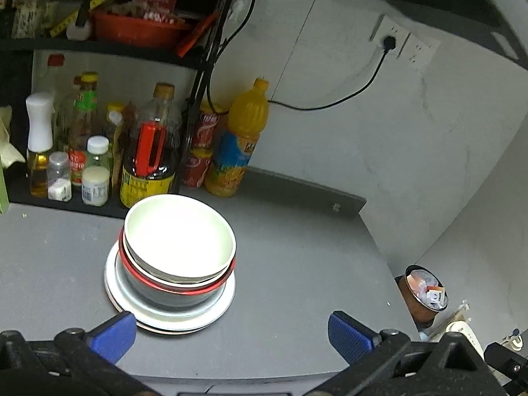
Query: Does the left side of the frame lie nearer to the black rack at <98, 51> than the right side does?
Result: yes
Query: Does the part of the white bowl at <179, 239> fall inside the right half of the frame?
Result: no
